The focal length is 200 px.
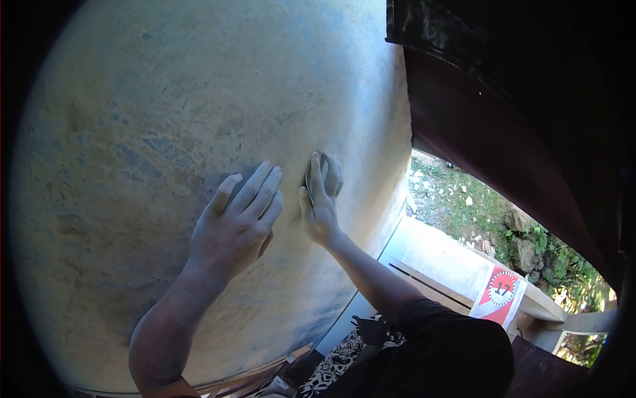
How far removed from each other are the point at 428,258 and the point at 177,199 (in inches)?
57.08

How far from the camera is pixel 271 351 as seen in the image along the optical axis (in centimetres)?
62.6

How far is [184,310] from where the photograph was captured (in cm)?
17.6

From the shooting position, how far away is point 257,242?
23.5cm

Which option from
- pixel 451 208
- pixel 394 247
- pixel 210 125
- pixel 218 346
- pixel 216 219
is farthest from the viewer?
pixel 451 208

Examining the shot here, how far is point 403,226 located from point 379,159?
40.81 inches

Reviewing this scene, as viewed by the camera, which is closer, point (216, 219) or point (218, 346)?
point (216, 219)

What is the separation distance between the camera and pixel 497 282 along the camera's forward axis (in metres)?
0.943

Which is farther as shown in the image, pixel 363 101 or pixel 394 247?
pixel 394 247

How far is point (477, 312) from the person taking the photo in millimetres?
937

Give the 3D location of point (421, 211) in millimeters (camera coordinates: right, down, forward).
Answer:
(1076, 66, 2021)

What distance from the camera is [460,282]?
42.41 inches

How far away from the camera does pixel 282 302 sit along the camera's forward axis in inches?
20.00

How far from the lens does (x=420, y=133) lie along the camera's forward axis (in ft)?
2.293

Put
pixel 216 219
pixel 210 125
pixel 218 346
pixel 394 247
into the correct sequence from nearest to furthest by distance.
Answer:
pixel 210 125
pixel 216 219
pixel 218 346
pixel 394 247

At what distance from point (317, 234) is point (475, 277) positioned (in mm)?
1326

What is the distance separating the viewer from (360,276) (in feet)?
1.256

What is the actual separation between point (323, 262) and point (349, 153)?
1.112 feet

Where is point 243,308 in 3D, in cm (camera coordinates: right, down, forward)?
(-16.7, 22.0, 37.0)

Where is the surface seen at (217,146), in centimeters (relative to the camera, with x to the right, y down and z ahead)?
(-11.7, -6.6, 20.0)

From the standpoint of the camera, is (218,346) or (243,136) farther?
(218,346)

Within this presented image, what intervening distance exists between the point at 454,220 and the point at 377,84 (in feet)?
6.587

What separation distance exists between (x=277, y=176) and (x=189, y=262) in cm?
16.3
